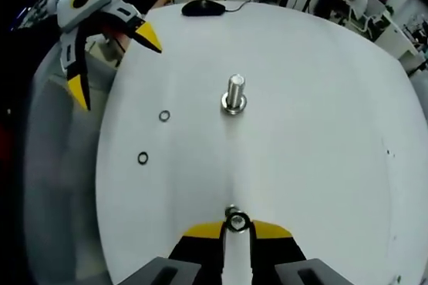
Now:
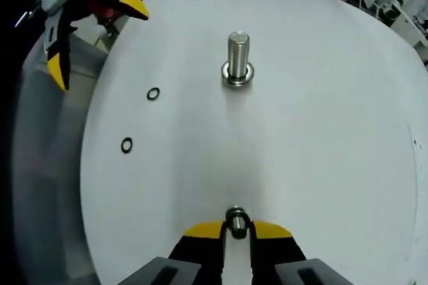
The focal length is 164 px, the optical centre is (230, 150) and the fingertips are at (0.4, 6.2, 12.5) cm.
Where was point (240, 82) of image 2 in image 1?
[235, 111]
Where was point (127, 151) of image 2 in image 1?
[143, 163]
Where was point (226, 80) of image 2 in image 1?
[224, 108]
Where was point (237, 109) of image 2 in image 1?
[233, 131]
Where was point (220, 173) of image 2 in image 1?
[219, 181]
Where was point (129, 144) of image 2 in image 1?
[145, 157]
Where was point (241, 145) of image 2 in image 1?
[236, 159]
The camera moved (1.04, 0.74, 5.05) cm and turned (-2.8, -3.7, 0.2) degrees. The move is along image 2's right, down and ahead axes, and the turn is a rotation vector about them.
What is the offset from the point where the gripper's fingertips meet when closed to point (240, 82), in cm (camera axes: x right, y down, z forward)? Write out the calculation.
Match in image 1: (235, 111)
Lens distortion: too large to triangulate
Estimated depth ≈ 15.8 cm
Right of the camera ≈ 1.0 cm
Down from the camera ≈ -7.0 cm
Offset = (right, down, depth) - fingertips = (1.0, -7.0, 15.8) - (0.4, 6.2, 12.5) = (0.6, -13.2, 3.3) cm
Between the fingers? no
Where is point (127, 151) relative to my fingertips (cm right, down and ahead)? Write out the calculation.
Match in image 1: (143, 163)
Lens distortion: too large to triangulate
Estimated depth ≈ 16.1 cm
Right of the camera ≈ -11.8 cm
Down from the camera ≈ 0.1 cm
Offset = (right, down, depth) - fingertips = (-11.8, 0.1, 16.1) - (0.4, 6.2, 12.5) = (-12.2, -6.1, 3.6) cm
Between the fingers? no
